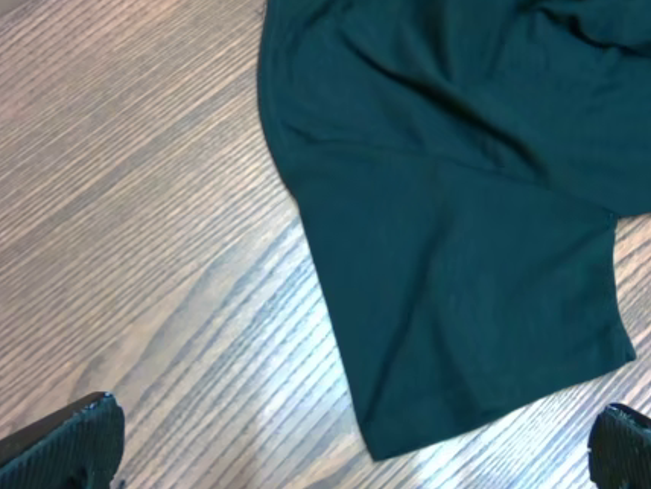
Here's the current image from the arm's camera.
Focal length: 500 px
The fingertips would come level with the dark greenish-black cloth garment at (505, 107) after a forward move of 251 millimeters.
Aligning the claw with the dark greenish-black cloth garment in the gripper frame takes 92 millimeters right and 13 millimeters up.
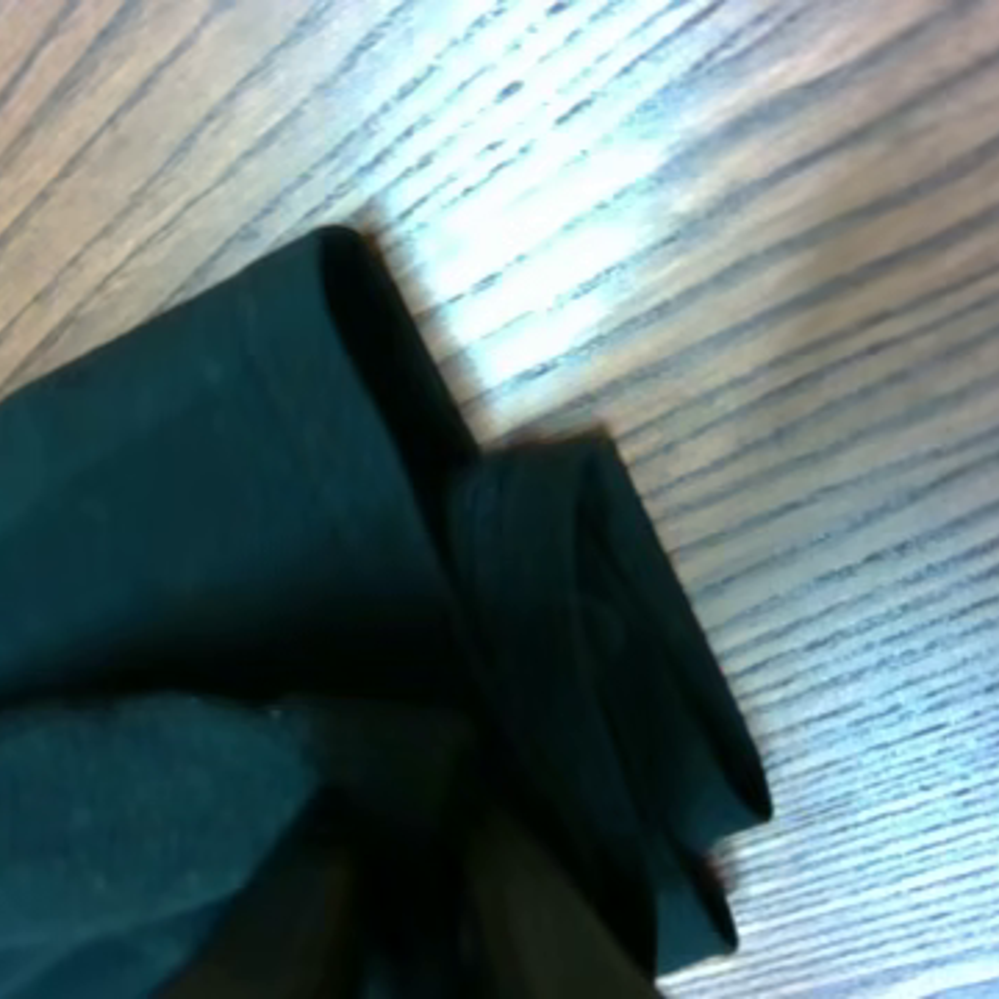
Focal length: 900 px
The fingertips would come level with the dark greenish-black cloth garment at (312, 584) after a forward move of 80 millimeters.
